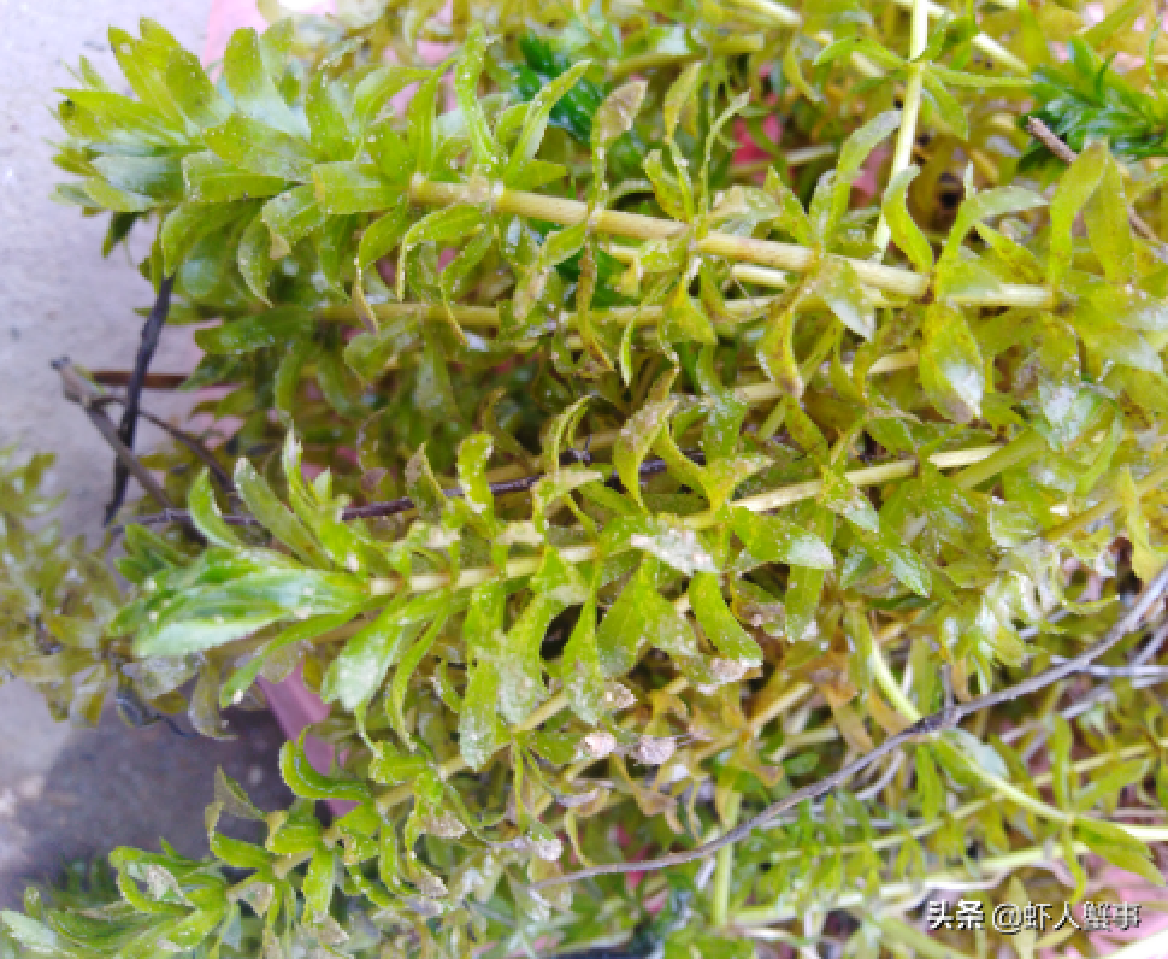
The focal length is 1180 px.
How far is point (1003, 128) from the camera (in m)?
0.164
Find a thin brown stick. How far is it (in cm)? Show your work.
Position in the image: (410, 504)
Opposite edges: (126, 524), (704, 461)
Size in the image = √((704 - 126)² + (524 - 461)²) = 581 px
Actual size ≈ 6.4 cm
Depth = focal length · actual size / size in the image = 1180 · 6.4 / 581 = 13.0 cm
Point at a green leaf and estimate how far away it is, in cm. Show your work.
Position in the image: (242, 603)
Opposite edges: (138, 632), (355, 579)
Size in the image = √((355 - 138)² + (632 - 579)²) = 223 px
Actual size ≈ 1.8 cm
Depth = focal length · actual size / size in the image = 1180 · 1.8 / 223 = 9.5 cm
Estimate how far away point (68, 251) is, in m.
0.177
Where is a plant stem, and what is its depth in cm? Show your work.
Position in the image: (704, 244)
Opposite edges: (410, 186), (1051, 307)
Size in the image = √((1051 - 410)² + (307 - 186)²) = 652 px
Actual size ≈ 6.0 cm
Depth = focal length · actual size / size in the image = 1180 · 6.0 / 652 = 10.9 cm
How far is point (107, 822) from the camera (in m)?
0.176
